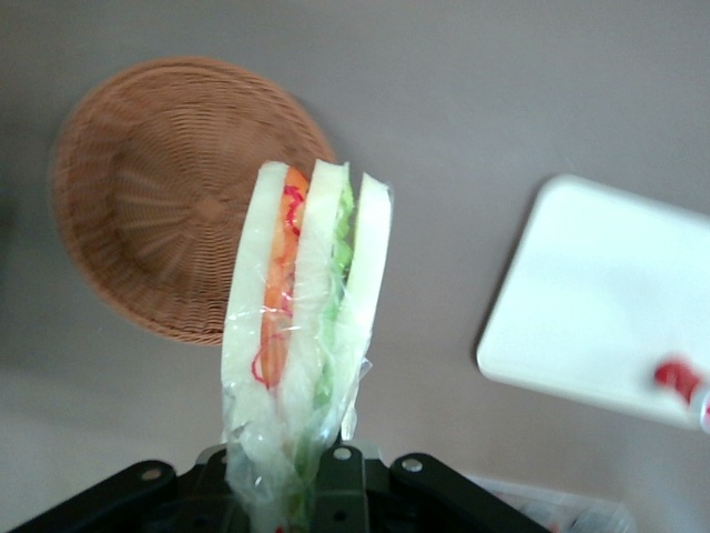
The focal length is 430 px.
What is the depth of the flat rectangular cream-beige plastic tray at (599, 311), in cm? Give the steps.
Actual span: about 27.4 cm
Edge pixels: (589, 403), (641, 198)
Span in pixels = sqrt((641 - 589)^2 + (403 - 198)^2) = 211 px
Distance from the camera = focal length * actual span / span in pixels = 430 * 27.4 / 211 = 55.8 cm
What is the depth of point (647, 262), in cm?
51.6
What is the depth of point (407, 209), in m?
0.485
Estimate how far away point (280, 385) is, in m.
0.116
